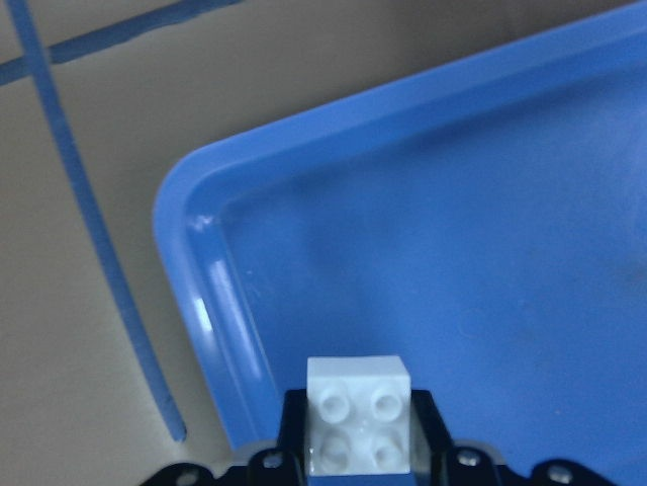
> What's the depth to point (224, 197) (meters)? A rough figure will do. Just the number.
0.24
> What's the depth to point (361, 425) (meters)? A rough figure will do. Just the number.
0.14
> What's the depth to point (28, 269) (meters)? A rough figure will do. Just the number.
0.24
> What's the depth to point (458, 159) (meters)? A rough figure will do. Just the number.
0.24
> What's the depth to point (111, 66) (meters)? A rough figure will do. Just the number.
0.23
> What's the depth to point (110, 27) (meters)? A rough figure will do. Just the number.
0.23
